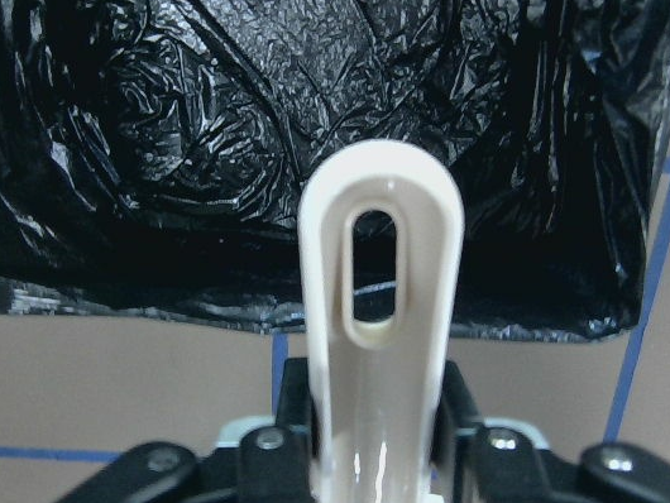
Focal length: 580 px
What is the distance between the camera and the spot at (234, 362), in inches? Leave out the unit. 16.1
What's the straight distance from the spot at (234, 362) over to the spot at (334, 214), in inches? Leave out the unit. 12.2
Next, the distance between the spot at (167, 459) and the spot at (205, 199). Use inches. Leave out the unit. 10.7
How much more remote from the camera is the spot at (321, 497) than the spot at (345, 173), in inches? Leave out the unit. 1.2
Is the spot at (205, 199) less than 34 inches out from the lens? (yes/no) yes
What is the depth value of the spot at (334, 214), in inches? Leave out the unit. 4.7
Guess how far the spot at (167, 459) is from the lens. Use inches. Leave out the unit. 3.9
